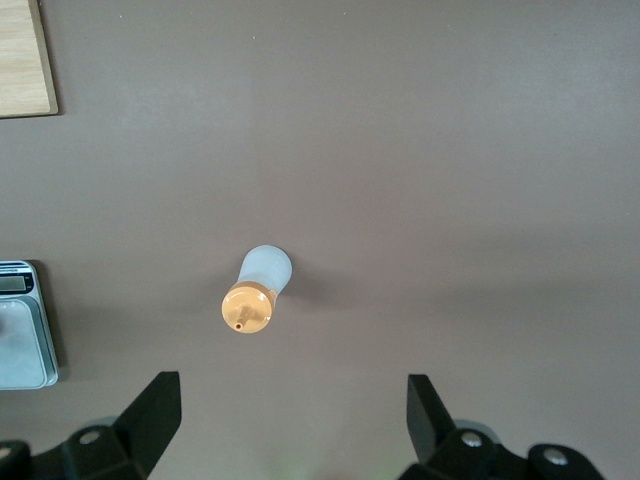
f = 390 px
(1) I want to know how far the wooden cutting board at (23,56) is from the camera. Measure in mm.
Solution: 495
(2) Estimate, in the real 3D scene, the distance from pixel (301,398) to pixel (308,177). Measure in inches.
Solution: 13.5
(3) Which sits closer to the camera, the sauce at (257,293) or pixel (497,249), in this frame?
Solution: sauce at (257,293)
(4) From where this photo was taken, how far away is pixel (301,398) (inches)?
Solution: 23.8
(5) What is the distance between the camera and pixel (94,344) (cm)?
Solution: 60.3
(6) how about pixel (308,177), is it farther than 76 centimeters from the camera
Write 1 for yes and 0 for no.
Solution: 0
